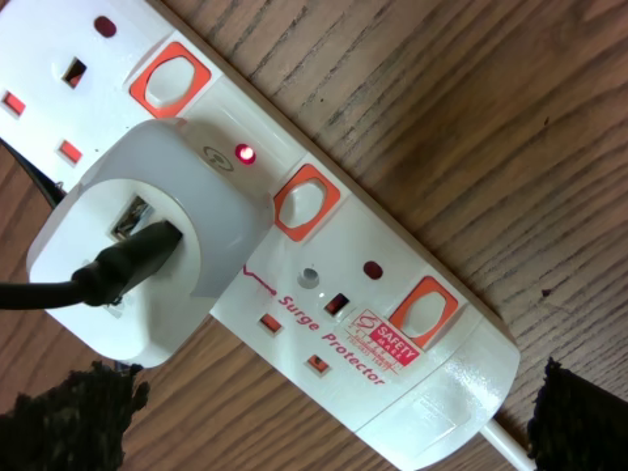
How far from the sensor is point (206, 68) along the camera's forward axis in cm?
12.9

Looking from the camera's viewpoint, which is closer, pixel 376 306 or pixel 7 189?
pixel 376 306

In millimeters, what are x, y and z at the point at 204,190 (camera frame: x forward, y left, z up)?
(102, 26, 11)

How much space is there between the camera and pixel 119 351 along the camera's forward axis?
0.122 meters

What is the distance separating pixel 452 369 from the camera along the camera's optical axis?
5.54 inches

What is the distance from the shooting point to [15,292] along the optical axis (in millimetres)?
72

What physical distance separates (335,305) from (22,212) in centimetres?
13.5

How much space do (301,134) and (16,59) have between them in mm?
88

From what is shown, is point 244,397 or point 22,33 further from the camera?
point 244,397

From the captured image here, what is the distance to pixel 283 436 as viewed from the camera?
195 millimetres

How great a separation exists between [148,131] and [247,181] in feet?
0.091

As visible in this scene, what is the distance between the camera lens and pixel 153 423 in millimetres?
204

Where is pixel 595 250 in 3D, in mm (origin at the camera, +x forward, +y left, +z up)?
(146, -101, -5)

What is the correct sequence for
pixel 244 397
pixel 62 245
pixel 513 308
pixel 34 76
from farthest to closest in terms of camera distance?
pixel 244 397, pixel 513 308, pixel 34 76, pixel 62 245

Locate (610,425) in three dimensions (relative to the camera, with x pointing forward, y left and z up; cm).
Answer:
(6.9, -5.0, -3.2)

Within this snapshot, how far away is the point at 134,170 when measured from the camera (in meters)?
0.102

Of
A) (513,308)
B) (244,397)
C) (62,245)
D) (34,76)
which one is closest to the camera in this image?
(62,245)

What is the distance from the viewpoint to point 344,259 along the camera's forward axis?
0.136 metres

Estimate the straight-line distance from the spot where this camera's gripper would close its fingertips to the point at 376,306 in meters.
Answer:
0.047

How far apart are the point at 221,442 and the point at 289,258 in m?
0.116

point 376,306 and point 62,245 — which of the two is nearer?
point 62,245

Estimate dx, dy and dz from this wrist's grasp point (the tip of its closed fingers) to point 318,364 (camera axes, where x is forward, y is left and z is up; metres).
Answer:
(0.053, 0.003, -0.011)

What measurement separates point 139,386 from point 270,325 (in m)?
0.090

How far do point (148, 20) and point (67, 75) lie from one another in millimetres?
30

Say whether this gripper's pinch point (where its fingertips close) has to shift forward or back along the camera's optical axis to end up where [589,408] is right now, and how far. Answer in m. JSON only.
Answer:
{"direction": "back", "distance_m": 0.021}

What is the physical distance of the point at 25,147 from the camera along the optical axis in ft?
0.461

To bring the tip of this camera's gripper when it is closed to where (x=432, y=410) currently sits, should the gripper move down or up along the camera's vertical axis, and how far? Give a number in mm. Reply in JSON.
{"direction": "down", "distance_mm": 27}
